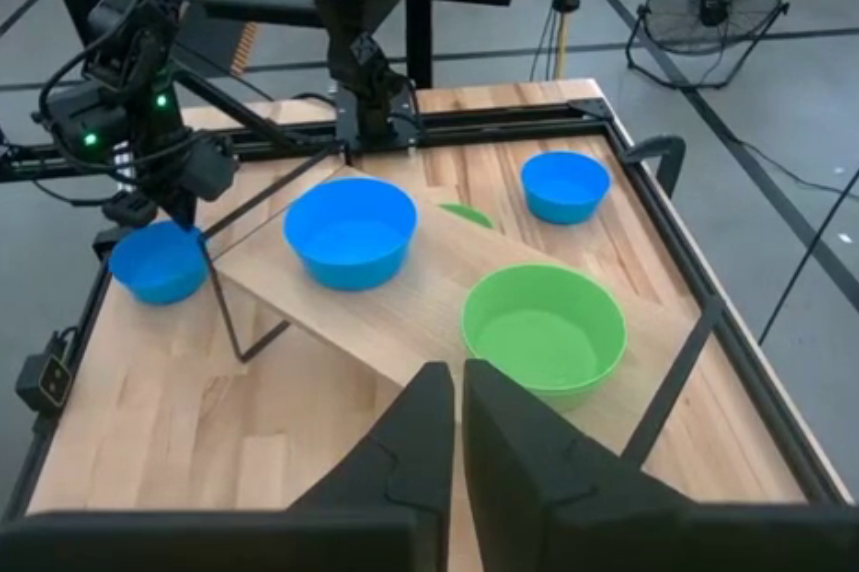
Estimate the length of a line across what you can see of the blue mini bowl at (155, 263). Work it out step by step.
Actual size ~ 10.6 cm
Opposite edges: (112, 273), (200, 255)
Size in pixels = sqrt((200 - 112)**2 + (273 - 255)**2) = 90 px
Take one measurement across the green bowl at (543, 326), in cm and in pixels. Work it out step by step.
Actual size ~ 11.8 cm
Opposite edges: (478, 283), (613, 369)
Size in pixels = sqrt((613 - 478)**2 + (369 - 283)**2) = 160 px
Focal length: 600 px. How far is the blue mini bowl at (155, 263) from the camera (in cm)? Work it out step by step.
Distance from the camera = focal length * actual size / size in pixels = 600 * 10.6 / 90 = 70.7 cm
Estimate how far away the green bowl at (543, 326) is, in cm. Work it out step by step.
Distance from the camera = focal length * actual size / size in pixels = 600 * 11.8 / 160 = 44.2 cm
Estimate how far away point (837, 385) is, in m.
1.592
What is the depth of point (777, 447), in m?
0.563
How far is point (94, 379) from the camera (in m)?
0.661
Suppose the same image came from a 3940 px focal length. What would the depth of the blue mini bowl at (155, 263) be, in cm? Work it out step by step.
Distance from the camera = focal length * actual size / size in pixels = 3940 * 10.6 / 90 = 464.0 cm
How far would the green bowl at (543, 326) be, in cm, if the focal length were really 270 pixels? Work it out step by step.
Distance from the camera = focal length * actual size / size in pixels = 270 * 11.8 / 160 = 19.9 cm
